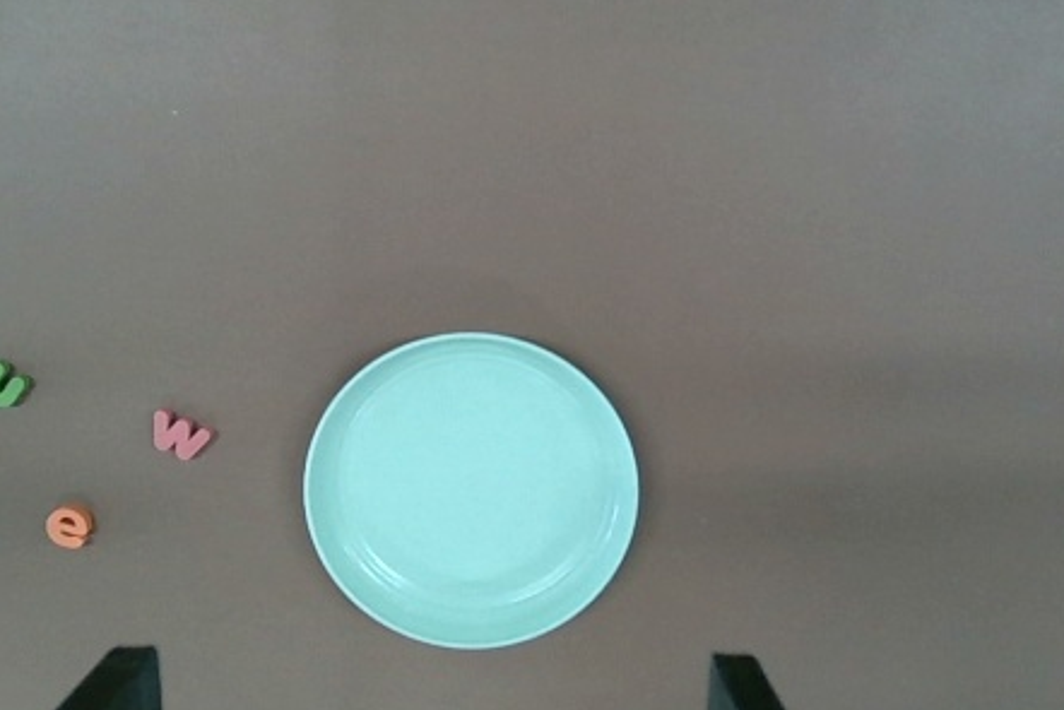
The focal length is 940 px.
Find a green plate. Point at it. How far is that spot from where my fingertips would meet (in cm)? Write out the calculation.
Where the fingertips would meet: pixel (442, 675), depth ≈ 16.4 cm
Green plate: pixel (475, 487), depth ≈ 57.5 cm
Ahead = object depth - fingertip depth = 57.5 - 16.4 = 41.1 cm
Right of the fingertips ≈ -0.7 cm
Down from the fingertips ≈ 3.4 cm
Straight-line distance = sqrt(ahead^2 + right^2 + down^2) = sqrt(41.1^2 + (-0.7)^2 + 3.4^2) = 41.2 cm
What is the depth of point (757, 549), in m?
0.586
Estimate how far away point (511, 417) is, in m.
0.565
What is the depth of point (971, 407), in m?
0.569
